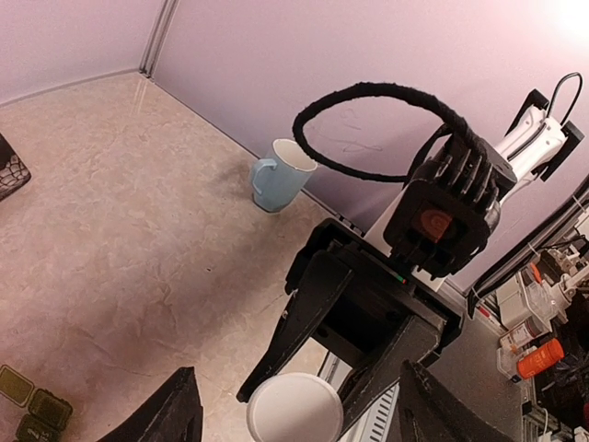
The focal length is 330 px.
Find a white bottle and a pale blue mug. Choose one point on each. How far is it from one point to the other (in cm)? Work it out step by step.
White bottle: at (294, 410), depth ≈ 11.4 cm
Pale blue mug: at (276, 175), depth ≈ 50.7 cm
Difference across the image ≈ 14.9 cm
Depth difference = 50.7 − 11.4 = 39.3 cm
Total distance = √(difference across the image² + depth difference²) = √(14.9² + 39.3²) = 42.0 cm
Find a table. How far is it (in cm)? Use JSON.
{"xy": [110, 230], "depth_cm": 38.7}
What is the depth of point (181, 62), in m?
0.729
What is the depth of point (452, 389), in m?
0.478
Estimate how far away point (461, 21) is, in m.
0.462
